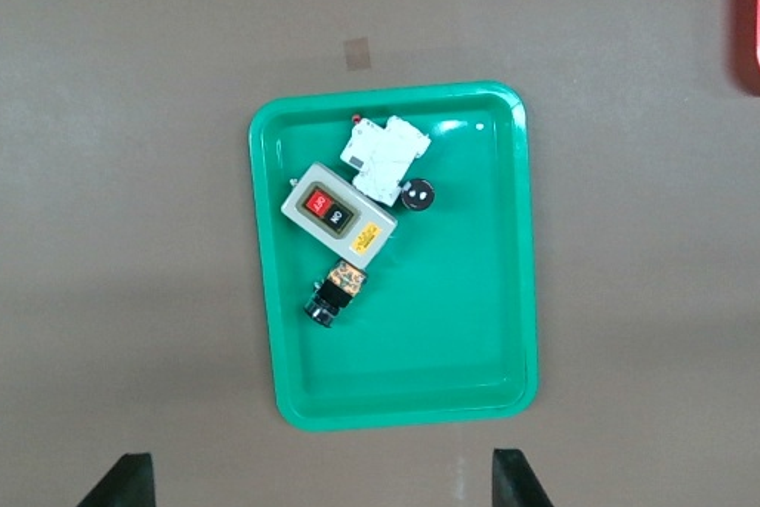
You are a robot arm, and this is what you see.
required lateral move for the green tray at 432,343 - right
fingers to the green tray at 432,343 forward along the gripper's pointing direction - 43 cm
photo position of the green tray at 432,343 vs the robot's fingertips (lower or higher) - higher
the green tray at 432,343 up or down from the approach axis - down
